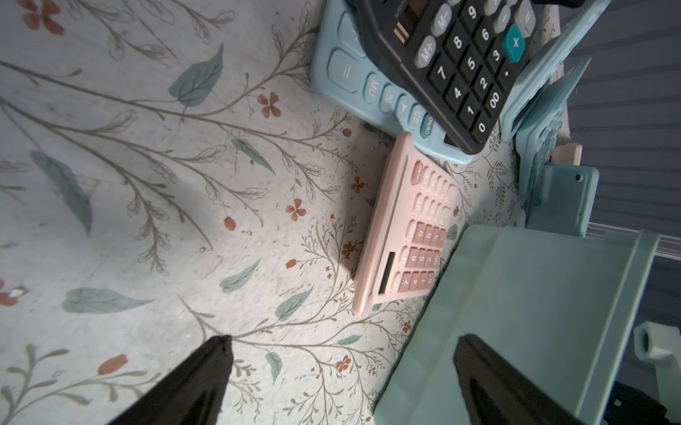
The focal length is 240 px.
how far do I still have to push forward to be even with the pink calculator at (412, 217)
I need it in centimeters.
10.4 cm

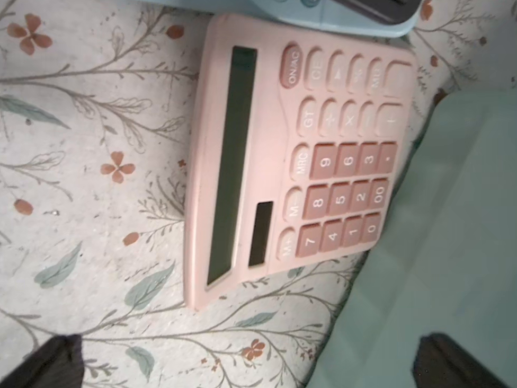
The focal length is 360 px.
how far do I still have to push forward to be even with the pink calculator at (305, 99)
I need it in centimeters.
10.2 cm

